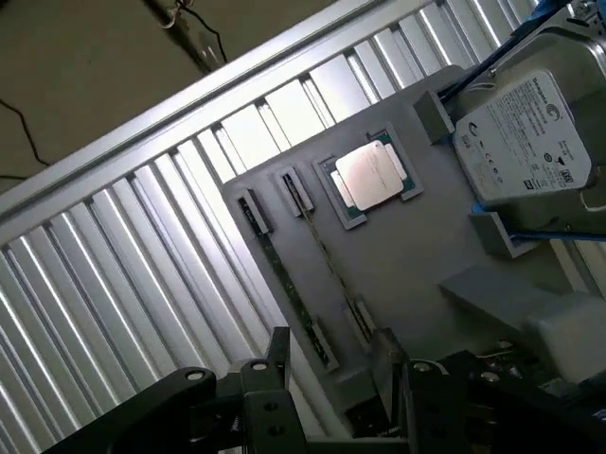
1. How much distance separates the camera from the ram @ column 289, row 290?
a. 0.076 metres
b. 0.146 metres
c. 0.281 metres
d. 0.039 metres
c
2. How far are the square silver processor @ column 371, row 176 and the silver hard drive @ column 524, row 143 from each other?
a. 1.013 metres
b. 0.100 metres
c. 0.217 metres
d. 0.468 metres
b
3. the depth at the square silver processor @ column 371, row 176?
a. 0.269 metres
b. 0.173 metres
c. 0.419 metres
a
4. Looking at this photo, what's the depth of the silver hard drive @ column 524, row 143?
a. 0.104 metres
b. 0.196 metres
b
5. What's the camera's distance to the gray parts holder @ column 407, row 275?
a. 0.599 metres
b. 0.284 metres
c. 0.869 metres
d. 0.413 metres
b
6. What is the distance between the camera and the spot at pixel column 275, row 69?
a. 0.294 metres
b. 0.204 metres
a
7. From where this photo was taken, how far away is the spot at pixel column 122, row 288?
a. 0.214 metres
b. 0.306 metres
b
8. Given 0.63 metres, is the spot at pixel column 322, row 100 nearer the camera than that?
a. Yes
b. No
a
